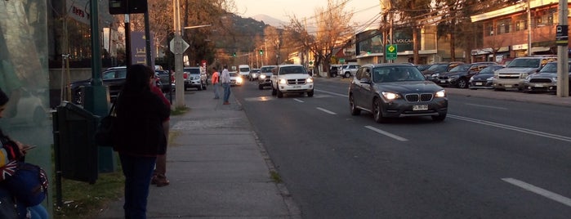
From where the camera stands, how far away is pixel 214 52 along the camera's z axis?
74.9 meters

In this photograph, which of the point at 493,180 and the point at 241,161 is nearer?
the point at 493,180

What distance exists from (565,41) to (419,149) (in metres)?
16.1

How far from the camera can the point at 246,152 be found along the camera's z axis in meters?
11.1

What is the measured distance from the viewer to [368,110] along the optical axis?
16422 mm

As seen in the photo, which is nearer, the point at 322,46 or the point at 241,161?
the point at 241,161

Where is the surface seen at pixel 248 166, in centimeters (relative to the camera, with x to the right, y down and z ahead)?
(-59, 92, 957)

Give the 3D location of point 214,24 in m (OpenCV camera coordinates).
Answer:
(-6.97, -8.38, 58.16)

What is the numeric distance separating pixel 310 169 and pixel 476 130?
5.68 metres

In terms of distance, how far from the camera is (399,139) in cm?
1231

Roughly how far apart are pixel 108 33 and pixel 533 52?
41392mm

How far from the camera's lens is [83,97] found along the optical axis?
26.7 feet

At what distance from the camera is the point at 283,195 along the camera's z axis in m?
7.43

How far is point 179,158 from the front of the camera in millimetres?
10297

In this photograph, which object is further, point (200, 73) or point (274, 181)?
point (200, 73)

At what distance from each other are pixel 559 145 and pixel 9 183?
9772mm

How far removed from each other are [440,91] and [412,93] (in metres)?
0.77

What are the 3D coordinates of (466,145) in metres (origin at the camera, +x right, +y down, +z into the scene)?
(3.39, 0.68, 11.12)

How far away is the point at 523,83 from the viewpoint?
29.1 meters

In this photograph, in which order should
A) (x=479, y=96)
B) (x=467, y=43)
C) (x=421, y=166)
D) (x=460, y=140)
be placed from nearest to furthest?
(x=421, y=166) < (x=460, y=140) < (x=479, y=96) < (x=467, y=43)

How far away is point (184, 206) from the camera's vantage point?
682 centimetres

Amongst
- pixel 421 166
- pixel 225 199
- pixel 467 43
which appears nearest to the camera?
pixel 225 199

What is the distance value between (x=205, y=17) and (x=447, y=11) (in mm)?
22603
